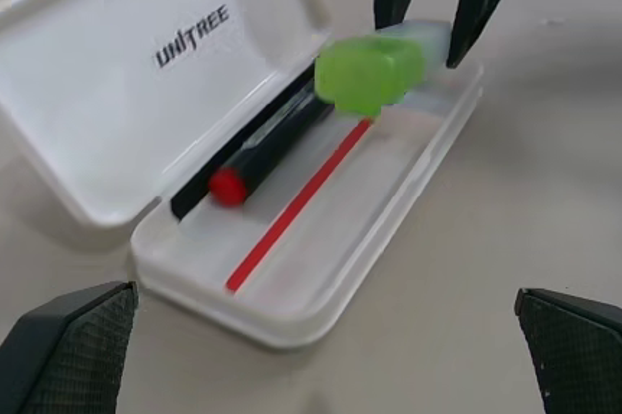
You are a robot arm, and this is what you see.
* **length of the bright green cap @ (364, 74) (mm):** 40
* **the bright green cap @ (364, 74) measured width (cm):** 2.8
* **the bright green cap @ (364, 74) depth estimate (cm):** 19.9
